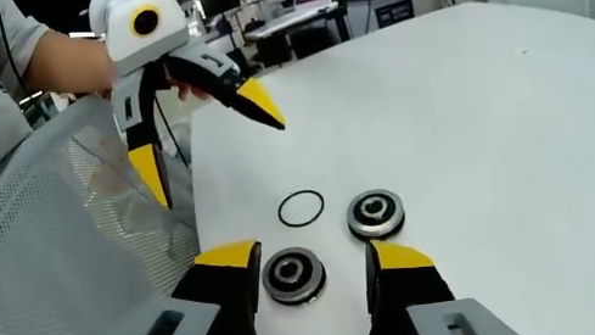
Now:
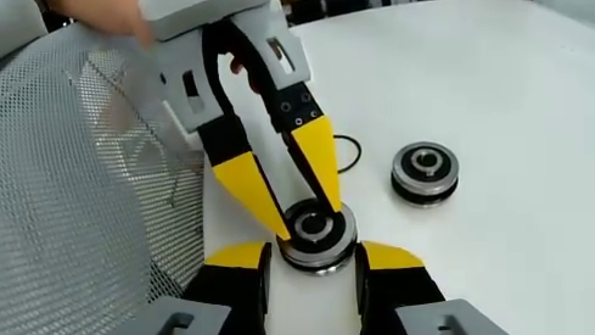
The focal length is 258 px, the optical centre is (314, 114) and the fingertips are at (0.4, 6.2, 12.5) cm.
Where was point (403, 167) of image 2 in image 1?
[355, 216]
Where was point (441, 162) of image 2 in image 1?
[386, 206]
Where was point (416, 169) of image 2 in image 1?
[366, 217]
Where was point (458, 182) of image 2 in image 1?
[404, 218]
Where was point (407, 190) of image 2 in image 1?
[360, 234]
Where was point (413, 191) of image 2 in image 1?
[365, 234]
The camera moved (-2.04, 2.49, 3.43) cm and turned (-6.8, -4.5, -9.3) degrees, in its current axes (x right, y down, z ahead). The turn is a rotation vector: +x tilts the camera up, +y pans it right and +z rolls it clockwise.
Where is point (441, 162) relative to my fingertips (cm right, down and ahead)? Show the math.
Same point in image 1: (386, 206)
Lens distortion: too large to triangulate
Depth ≈ 13.5 cm
Right of the camera ≈ 7.4 cm
Down from the camera ≈ 2.8 cm
Offset = (right, down, depth) − fingertips = (7.4, 2.8, 13.5) − (0.4, 6.2, 12.5) = (7.0, -3.4, 1.0) cm
Between the fingers? no
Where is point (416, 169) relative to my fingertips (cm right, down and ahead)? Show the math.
Same point in image 1: (366, 217)
Lens distortion: too large to triangulate
Depth ≈ 13.9 cm
Right of the camera ≈ 6.0 cm
Down from the camera ≈ 3.2 cm
Offset = (right, down, depth) − fingertips = (6.0, 3.2, 13.9) − (0.4, 6.2, 12.5) = (5.6, -3.0, 1.4) cm
Between the fingers? no
